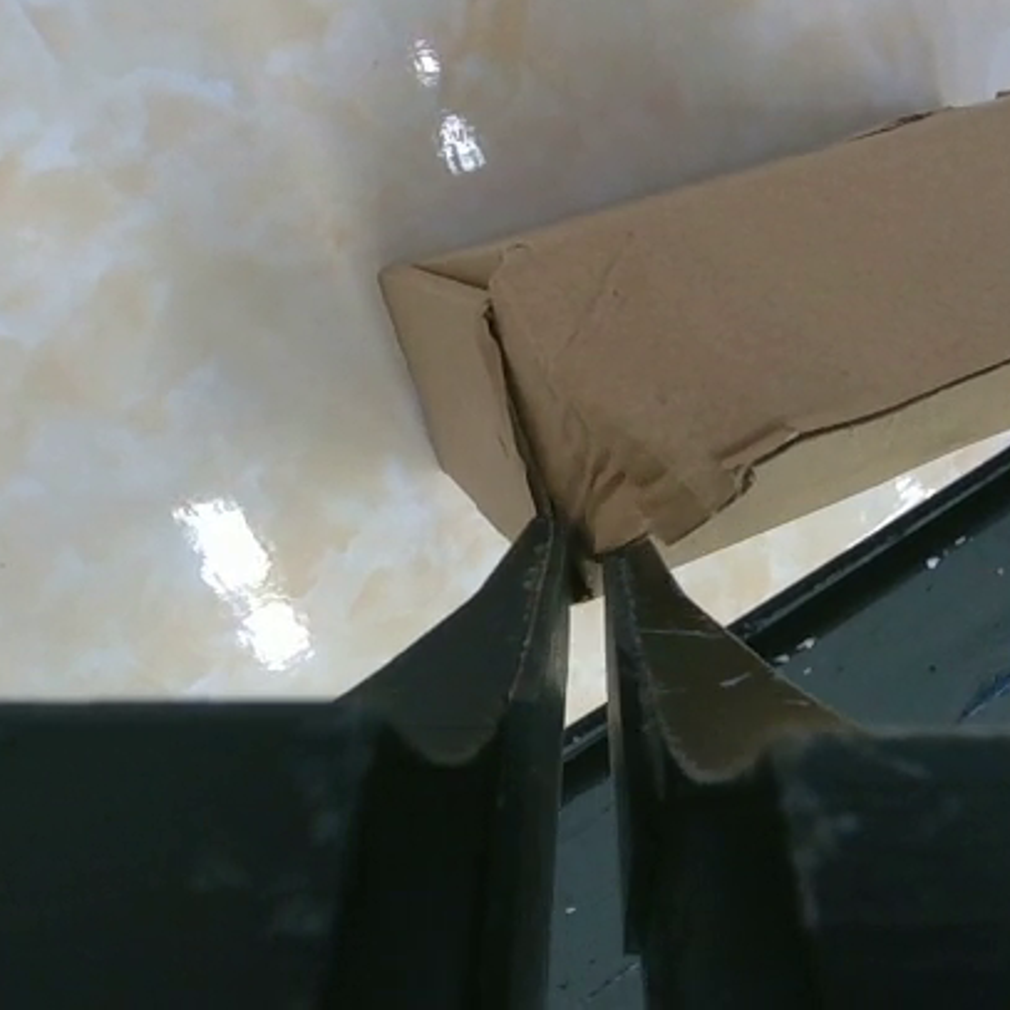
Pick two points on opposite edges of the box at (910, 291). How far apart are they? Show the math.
True span: about 5.8 cm
Edge pixels: (866, 136), (955, 446)
Span in pixels = sqrt((955 - 866)^2 + (446 - 136)^2) = 323 px
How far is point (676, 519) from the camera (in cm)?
13.5
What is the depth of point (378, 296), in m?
0.22
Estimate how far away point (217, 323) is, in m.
0.21
